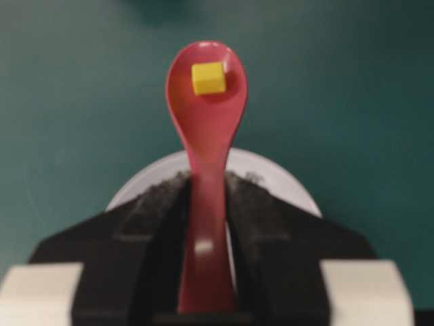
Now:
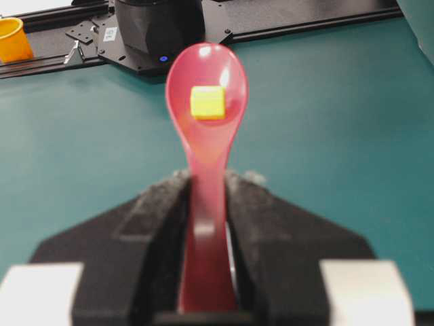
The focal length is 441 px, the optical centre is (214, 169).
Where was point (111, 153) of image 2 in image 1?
[83, 70]
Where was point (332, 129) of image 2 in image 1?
[349, 36]
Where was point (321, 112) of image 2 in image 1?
[336, 15]
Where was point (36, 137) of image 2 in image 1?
out of view
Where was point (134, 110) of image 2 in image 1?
[109, 16]
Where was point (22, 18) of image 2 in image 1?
out of view
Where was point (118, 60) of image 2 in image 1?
out of view
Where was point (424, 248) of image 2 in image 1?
out of view
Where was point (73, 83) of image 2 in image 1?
out of view
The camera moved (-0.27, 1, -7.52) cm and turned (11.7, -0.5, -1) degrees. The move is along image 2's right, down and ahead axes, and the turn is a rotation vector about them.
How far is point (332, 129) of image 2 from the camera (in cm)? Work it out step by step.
In image 1: (349, 36)
Lens distortion: small
With the camera's turn undone = (349, 36) rotated by (-11.7, 0.5, 1) degrees = (349, 132)
Parallax in x = 349 - 332 = 17 px
Pixels from centre = 349 - 214 = 135 px
Depth = (focal length × move right - pixels from centre × move ahead) / parallax = (441 × (-0.27) - 135 × (-7.52)) / 17 = (-119.07 - (-1015.2)) / 17 = 896.13 / 17 = 52.7 cm
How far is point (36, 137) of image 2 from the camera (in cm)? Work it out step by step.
In image 1: out of view, so can't triangulate
Depth by eye ≈ 56.3 cm
